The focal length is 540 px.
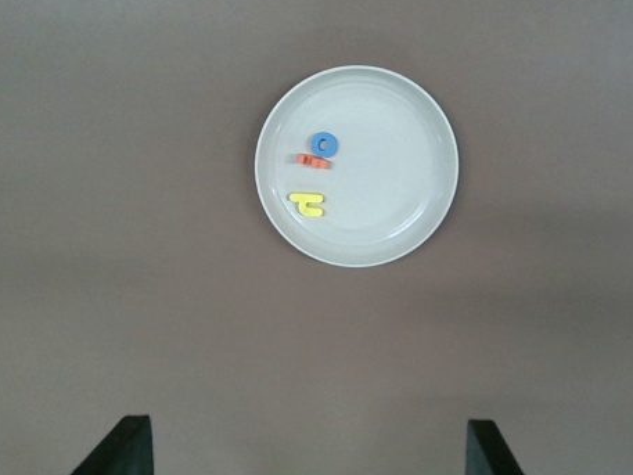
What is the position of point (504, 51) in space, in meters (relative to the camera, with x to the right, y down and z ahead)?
(0.181, -0.178, 0.502)

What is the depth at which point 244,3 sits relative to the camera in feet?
1.662

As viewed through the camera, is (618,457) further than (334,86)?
Yes

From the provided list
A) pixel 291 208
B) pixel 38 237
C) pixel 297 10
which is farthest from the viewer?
pixel 38 237

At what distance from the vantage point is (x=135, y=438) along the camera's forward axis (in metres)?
0.140

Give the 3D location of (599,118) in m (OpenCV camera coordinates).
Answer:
(0.281, -0.119, 0.514)

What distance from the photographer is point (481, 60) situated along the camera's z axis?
1.661 ft

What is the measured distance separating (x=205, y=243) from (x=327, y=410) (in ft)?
0.799

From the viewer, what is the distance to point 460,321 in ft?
1.930

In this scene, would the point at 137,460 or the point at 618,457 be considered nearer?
the point at 137,460

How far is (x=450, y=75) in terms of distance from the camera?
1.681ft

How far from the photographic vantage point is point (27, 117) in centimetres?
55.3

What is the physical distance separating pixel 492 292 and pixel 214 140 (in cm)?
33.6

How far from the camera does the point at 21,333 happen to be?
2.058 ft

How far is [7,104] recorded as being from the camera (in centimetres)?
55.0

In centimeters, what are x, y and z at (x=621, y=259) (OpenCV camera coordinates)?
(32.8, 2.4, 55.5)

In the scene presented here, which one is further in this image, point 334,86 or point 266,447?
point 266,447

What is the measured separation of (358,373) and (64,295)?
340mm

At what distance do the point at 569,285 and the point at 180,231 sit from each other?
16.70 inches

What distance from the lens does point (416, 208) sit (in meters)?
0.545

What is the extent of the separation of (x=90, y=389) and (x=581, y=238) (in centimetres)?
58.1

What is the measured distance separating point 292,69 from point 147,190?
0.642ft

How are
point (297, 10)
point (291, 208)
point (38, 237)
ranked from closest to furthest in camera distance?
point (297, 10)
point (291, 208)
point (38, 237)
